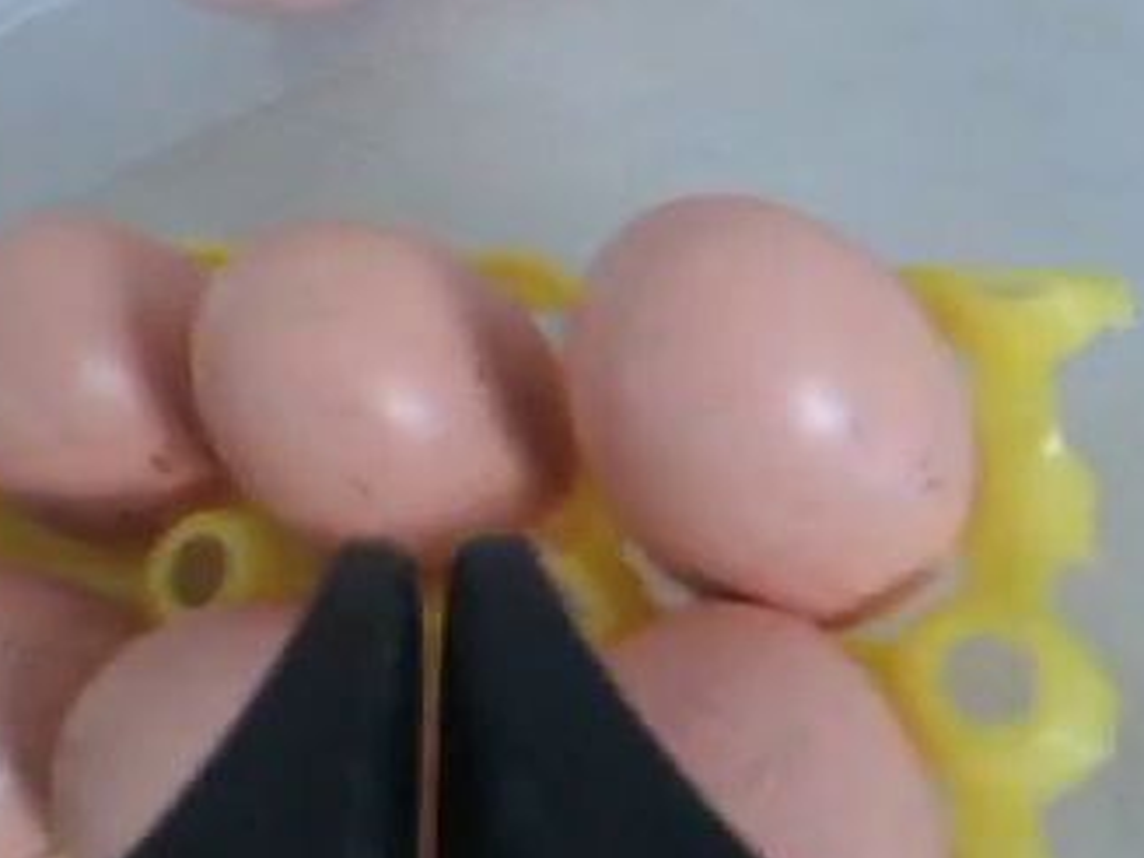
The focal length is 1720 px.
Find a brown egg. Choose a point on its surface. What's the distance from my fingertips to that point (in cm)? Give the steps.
Where the fingertips would meet: pixel (438, 667), depth: about 12.0 cm
Brown egg: pixel (774, 425), depth: about 17.1 cm
Ahead = object depth - fingertip depth = 17.1 - 12.0 = 5.1 cm
Right of the fingertips: about 3.3 cm
Down from the fingertips: about -1.0 cm
Total distance = sqrt(ahead^2 + right^2 + down^2) = sqrt(5.1^2 + 3.3^2 + (-1.0)^2) = 6.2 cm
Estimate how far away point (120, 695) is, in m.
0.193
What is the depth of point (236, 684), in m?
0.185
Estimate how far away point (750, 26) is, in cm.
27.5
